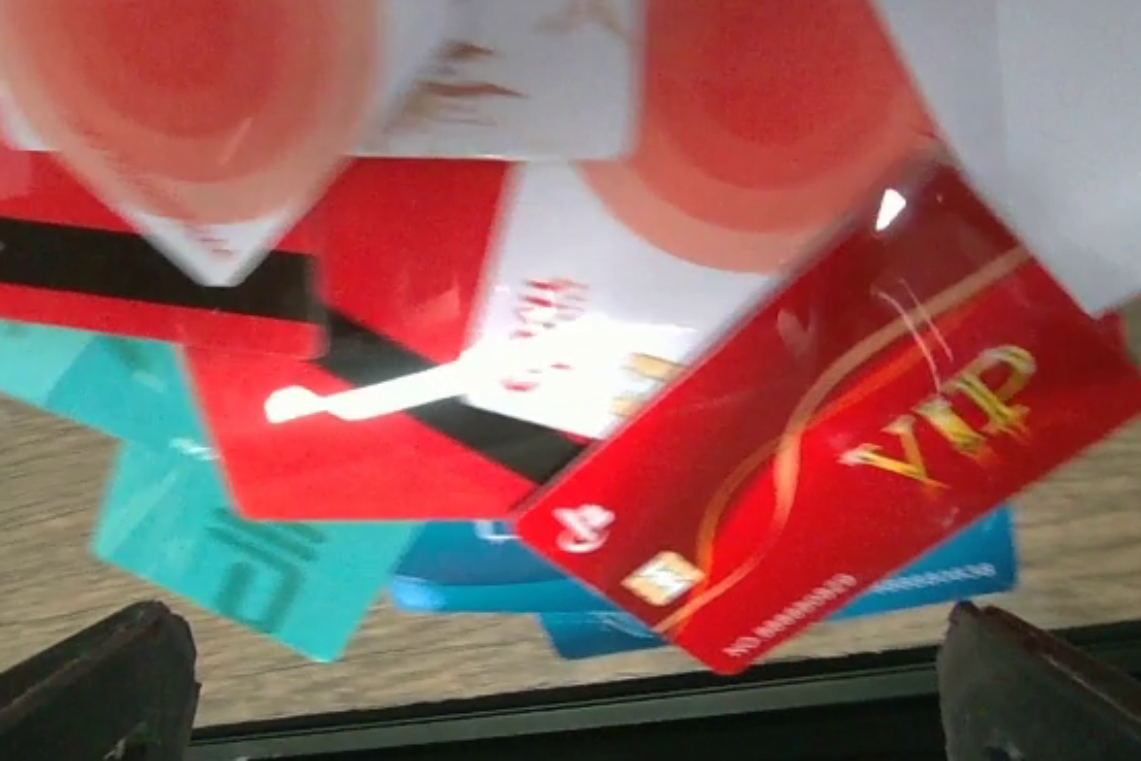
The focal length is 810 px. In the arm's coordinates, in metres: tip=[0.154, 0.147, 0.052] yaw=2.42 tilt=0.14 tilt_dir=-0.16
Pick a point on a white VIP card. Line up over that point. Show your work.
White VIP card: pixel (626, 312)
Going straight down, the gripper lands at: (597, 460)
Gap right in the picture: about 0.004 m
Gap up in the picture: about 0.026 m
Picture right, in the arm's axes = (cos(yaw), sin(yaw)) = (cos(2.42), sin(2.42)) = (-0.751, 0.661)
Picture up, in the arm's axes = (-sin(yaw), cos(yaw)) = (-0.661, -0.751)
Move = gap right * picture right + gap up * picture up = 0.004 * (-0.751, 0.661) + 0.026 * (-0.661, -0.751) = (-0.020, -0.017) m
Target = tip + move = (0.154, 0.147) + (-0.020, -0.017) = (0.134, 0.130) m
Distance to move = sqrt((-0.020)^2 + (-0.017)^2) = 0.026 m
Lined up already (within 0.02 m)? 0.026 >= 0.02, so no
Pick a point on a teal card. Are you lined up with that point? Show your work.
Teal card: pixel (300, 582)
Going straight down, the gripper lands at: (597, 460)
Gap right in the picture: about -0.058 m
Gap up in the picture: about -0.037 m
Picture right, in the arm's axes = (cos(yaw), sin(yaw)) = (cos(2.42), sin(2.42)) = (-0.751, 0.661)
Picture up, in the arm's axes = (-sin(yaw), cos(yaw)) = (-0.661, -0.751)
Move = gap right * picture right + gap up * picture up = -0.058 * (-0.751, 0.661) + (-0.037) * (-0.661, -0.751) = (0.068, -0.011) m
Target = tip + move = (0.154, 0.147) + (0.068, -0.011) = (0.222, 0.136) m
Distance to move = sqrt(0.068^2 + (-0.011)^2) = 0.069 m
Lined up (within 0.02 m)? 0.069 >= 0.02, so no
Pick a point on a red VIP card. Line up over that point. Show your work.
Red VIP card: pixel (923, 374)
Going straight down, the gripper lands at: (597, 460)
Gap right in the picture: about 0.048 m
Gap up in the picture: about 0.018 m
Picture right, in the arm's axes = (cos(yaw), sin(yaw)) = (cos(2.42), sin(2.42)) = (-0.751, 0.661)
Picture up, in the arm's axes = (-sin(yaw), cos(yaw)) = (-0.661, -0.751)
Move = gap right * picture right + gap up * picture up = 0.048 * (-0.751, 0.661) + 0.018 * (-0.661, -0.751) = (-0.048, 0.018) m
Target = tip + move = (0.154, 0.147) + (-0.048, 0.018) = (0.106, 0.165) m
Distance to move = sqrt((-0.048)^2 + 0.018^2) = 0.051 m
Lined up already (within 0.02 m)? 0.051 >= 0.02, so no
